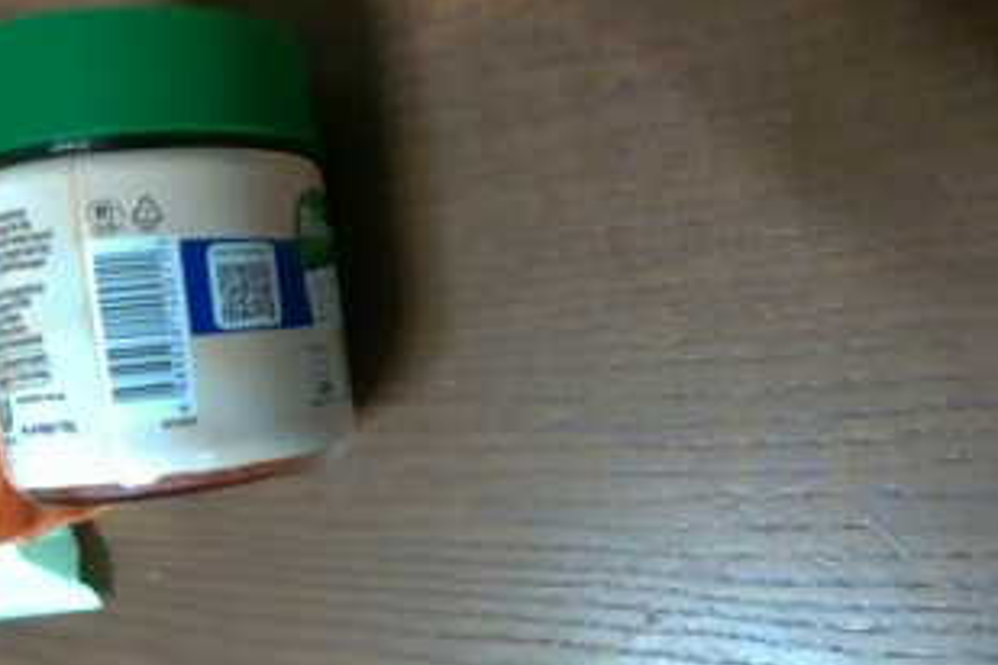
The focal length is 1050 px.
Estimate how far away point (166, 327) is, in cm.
18.0
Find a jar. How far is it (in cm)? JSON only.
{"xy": [143, 204], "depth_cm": 18.0}
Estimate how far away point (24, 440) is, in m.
0.183
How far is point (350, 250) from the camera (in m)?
0.231
